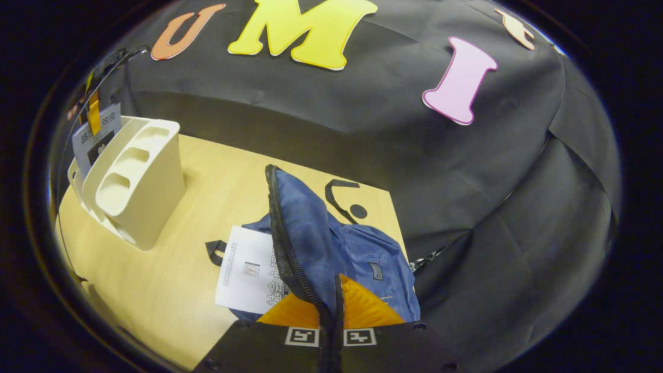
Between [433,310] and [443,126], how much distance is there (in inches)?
35.34

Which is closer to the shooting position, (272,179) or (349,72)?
(272,179)

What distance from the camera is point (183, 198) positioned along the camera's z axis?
0.398m

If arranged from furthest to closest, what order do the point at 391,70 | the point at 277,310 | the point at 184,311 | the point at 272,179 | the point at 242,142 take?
the point at 242,142 > the point at 391,70 > the point at 184,311 > the point at 272,179 > the point at 277,310

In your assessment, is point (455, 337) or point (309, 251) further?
point (455, 337)

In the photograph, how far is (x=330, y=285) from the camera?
11.2 centimetres

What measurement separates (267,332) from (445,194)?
2.422 feet

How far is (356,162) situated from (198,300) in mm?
602

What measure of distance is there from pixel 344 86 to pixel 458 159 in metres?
0.433

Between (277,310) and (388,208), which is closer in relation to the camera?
(277,310)

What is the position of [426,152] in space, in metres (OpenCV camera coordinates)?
(0.292, -0.128, 0.558)

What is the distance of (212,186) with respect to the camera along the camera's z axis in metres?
0.465

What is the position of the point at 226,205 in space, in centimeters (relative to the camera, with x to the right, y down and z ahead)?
(-25.7, 4.6, 43.7)

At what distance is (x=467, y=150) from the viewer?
0.518 metres

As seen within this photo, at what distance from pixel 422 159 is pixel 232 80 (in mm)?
638

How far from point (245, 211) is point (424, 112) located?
0.552 m

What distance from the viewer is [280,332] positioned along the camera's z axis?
0.197 ft

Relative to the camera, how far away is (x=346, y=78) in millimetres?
443

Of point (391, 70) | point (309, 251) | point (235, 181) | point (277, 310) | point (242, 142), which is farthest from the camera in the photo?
point (242, 142)

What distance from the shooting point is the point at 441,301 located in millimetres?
666

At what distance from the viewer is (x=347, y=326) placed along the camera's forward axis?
0.072m

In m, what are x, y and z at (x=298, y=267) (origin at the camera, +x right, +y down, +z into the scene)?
(-0.021, 0.056, 0.112)

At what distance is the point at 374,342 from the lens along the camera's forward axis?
5.3cm
